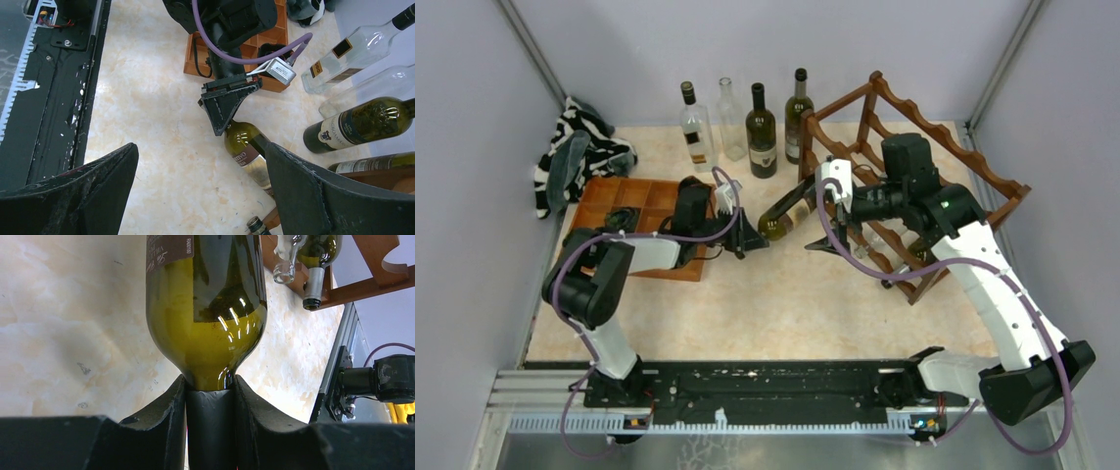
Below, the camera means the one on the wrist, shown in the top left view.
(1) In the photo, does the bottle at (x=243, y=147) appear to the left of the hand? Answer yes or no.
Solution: no
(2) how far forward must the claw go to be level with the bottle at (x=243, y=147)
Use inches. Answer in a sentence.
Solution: The remaining forward travel before the fingers are even with the bottle at (x=243, y=147) is 4.9 inches.
